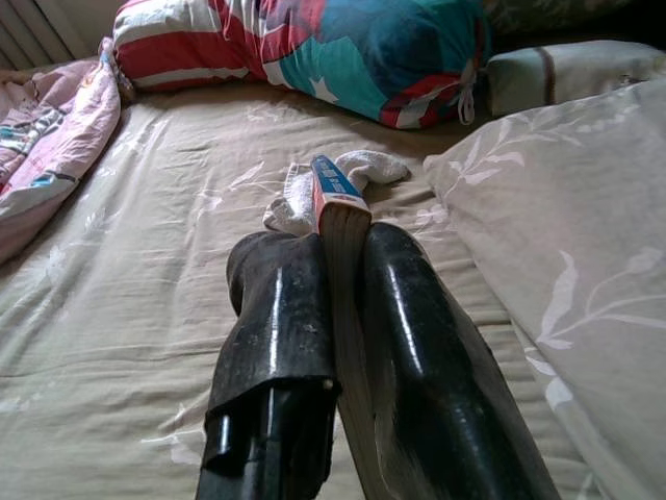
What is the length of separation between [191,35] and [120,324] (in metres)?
0.638

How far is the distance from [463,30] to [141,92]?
2.563 ft

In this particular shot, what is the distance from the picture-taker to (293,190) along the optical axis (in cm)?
62.8

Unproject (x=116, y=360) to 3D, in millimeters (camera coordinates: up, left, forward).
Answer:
(-134, 248, 485)

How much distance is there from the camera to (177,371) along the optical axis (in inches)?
18.04

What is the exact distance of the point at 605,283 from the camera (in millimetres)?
318

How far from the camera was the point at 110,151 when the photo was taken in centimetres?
84.6

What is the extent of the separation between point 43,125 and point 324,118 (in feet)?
2.159

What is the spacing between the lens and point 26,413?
0.456 meters

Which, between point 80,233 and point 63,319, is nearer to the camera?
point 63,319

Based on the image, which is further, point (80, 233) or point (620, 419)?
point (80, 233)

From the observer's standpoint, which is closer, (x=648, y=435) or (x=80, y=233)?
(x=648, y=435)

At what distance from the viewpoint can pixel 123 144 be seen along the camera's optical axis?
2.826 ft

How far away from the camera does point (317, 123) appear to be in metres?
0.756

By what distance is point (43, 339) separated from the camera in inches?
20.76

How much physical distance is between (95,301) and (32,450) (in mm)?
191

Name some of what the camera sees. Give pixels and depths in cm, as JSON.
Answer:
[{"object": "striped pillow", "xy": [311, 53], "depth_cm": 69.1}]

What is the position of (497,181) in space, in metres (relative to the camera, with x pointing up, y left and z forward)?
(0.068, -0.181, 0.445)
